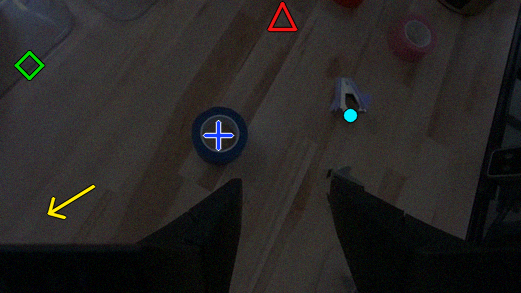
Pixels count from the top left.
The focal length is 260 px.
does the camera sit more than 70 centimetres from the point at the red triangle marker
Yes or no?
No.
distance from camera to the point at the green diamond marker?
28.9 centimetres.
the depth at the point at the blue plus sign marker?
31.0 centimetres.
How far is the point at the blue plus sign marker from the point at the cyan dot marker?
17.5 centimetres.
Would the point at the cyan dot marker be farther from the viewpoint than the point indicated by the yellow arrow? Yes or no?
Yes.
